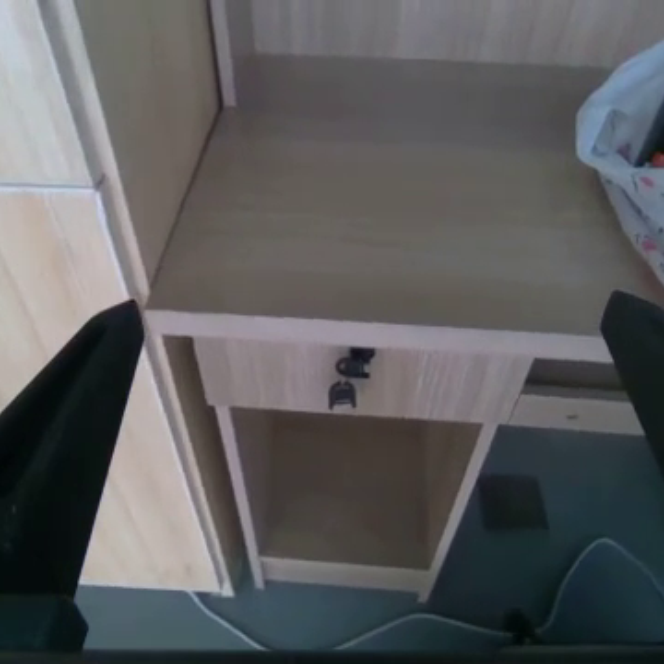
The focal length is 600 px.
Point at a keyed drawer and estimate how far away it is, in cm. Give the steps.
Pixel: (262, 375)
Opposite edges: (201, 371), (520, 390)
Apparent span = √((520 − 201)² + (390 − 371)²) = 320 px
Actual span ≈ 28.3 cm
Depth = focal length × actual span / apparent span = 600 × 28.3 / 320 = 53.1 cm
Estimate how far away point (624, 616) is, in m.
0.996
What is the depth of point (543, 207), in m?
0.550
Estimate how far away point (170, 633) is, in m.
1.012
